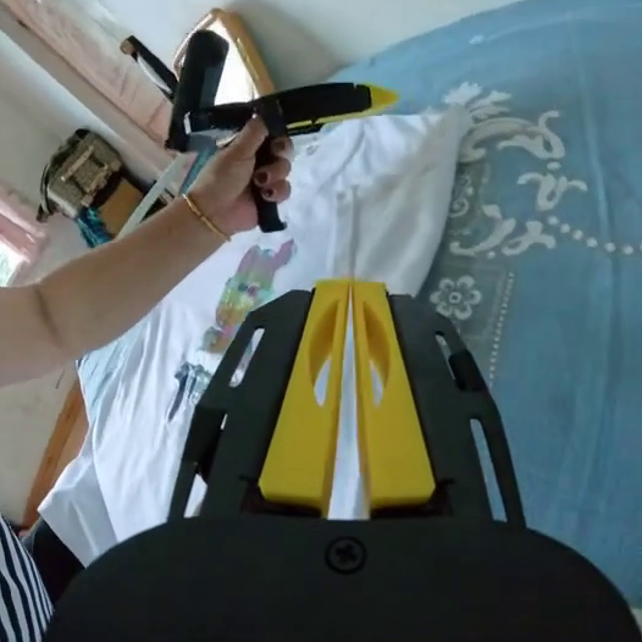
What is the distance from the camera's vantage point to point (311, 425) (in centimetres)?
7.4

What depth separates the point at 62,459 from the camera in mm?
2630

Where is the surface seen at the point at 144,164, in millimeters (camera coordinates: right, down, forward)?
(-1186, -1005, 1947)

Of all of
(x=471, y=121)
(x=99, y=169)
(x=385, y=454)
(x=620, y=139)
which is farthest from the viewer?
(x=99, y=169)

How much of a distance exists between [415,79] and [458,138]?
226 millimetres

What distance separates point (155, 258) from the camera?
0.963 ft

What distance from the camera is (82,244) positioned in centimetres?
257.1

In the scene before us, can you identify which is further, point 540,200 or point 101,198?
point 101,198

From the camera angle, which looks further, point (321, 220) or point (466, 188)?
point (321, 220)

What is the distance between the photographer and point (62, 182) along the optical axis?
176.2 cm

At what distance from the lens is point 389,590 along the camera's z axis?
1.67 inches

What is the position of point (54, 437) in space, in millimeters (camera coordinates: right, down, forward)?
(-2611, 1176, 2682)

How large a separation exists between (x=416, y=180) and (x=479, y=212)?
3.57 inches

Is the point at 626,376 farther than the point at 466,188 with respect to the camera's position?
No

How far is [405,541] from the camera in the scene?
0.05m

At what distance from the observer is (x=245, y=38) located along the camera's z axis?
68.6cm

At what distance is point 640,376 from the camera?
0.13 metres

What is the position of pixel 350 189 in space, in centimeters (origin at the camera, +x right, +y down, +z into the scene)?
(3.4, -15.7, 38.7)

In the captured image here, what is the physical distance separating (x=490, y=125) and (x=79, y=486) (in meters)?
0.75

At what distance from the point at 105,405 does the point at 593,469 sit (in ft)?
2.28

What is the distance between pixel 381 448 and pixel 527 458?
0.13m

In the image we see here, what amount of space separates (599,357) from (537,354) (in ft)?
0.12

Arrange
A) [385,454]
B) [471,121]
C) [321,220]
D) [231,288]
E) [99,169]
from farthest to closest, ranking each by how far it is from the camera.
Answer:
[99,169], [231,288], [321,220], [471,121], [385,454]
